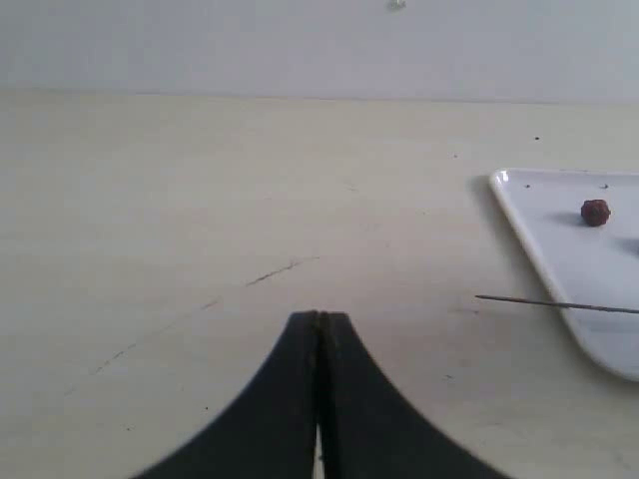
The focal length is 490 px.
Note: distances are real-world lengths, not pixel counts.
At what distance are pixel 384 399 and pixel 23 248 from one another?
0.396 meters

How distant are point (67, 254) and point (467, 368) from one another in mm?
308

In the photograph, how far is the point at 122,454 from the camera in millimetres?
262

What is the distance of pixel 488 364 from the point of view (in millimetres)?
322

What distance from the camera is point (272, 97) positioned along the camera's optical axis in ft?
2.195

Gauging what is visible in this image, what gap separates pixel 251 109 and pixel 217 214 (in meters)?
0.237

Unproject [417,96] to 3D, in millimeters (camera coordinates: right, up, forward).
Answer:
(138, 167, 683)

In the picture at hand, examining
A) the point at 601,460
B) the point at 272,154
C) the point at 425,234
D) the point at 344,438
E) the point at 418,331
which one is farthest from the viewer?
the point at 272,154

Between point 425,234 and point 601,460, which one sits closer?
point 601,460

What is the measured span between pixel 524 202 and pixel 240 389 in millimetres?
332

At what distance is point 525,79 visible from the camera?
0.677m

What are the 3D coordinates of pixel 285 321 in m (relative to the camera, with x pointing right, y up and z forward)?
(-0.023, -0.073, 0.343)

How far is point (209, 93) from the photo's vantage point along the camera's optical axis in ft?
2.171

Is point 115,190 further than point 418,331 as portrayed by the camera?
Yes

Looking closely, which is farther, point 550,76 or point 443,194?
point 550,76

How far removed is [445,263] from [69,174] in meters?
0.366

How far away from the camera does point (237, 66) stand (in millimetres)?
641

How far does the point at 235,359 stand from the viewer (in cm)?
31.5

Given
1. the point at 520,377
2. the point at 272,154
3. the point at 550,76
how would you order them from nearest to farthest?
the point at 520,377 < the point at 272,154 < the point at 550,76

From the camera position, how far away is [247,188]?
481 mm

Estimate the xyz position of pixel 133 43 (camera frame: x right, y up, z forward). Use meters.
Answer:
(-0.229, 0.216, 0.615)

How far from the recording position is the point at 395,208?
1.525 feet

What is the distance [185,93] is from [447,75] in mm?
354
